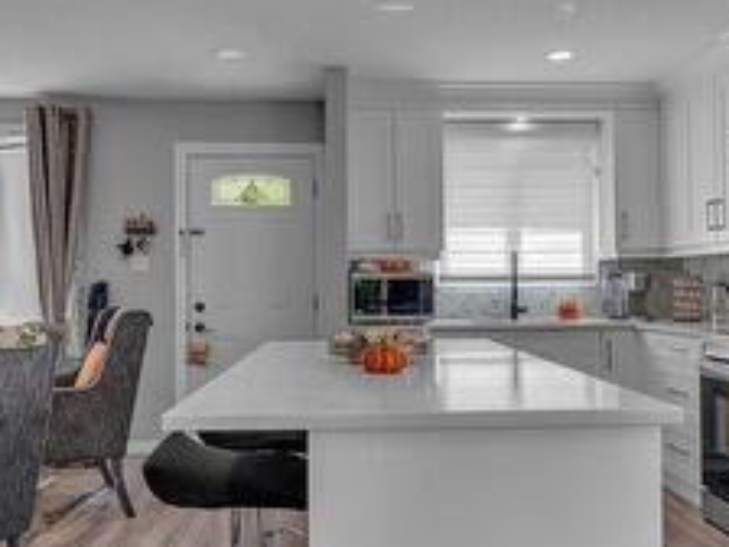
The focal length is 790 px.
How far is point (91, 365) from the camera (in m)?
4.012
